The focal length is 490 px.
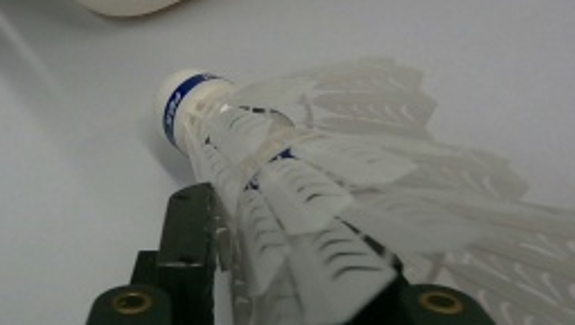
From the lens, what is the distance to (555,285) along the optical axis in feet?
0.363

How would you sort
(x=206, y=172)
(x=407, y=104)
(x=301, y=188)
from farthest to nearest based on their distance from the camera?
(x=407, y=104) → (x=206, y=172) → (x=301, y=188)

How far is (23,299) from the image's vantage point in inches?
4.85

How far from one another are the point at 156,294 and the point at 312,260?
0.086ft

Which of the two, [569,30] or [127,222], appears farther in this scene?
[569,30]

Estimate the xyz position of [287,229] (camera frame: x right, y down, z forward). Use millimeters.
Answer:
(0, 12, 87)

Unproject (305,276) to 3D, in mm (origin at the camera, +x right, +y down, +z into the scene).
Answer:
(3, 18, 79)

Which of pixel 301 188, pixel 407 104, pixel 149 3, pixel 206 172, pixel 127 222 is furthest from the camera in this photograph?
pixel 149 3

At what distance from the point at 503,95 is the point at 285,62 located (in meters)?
0.077

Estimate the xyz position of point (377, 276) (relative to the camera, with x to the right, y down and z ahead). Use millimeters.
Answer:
(13, 17, 76)

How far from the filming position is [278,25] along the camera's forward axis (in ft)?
0.678

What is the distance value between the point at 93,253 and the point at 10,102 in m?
0.080

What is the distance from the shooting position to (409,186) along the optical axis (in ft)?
0.441

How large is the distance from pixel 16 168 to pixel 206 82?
0.071 metres

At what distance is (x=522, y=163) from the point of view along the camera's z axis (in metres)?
0.161

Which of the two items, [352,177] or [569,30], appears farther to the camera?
[569,30]

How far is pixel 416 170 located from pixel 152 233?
7.8 cm

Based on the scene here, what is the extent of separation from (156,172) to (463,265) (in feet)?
0.301

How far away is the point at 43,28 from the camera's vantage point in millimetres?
204

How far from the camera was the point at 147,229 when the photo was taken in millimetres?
140

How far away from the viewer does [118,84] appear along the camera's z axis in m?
0.181

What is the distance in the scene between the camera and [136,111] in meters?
0.172

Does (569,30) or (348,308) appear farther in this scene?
(569,30)
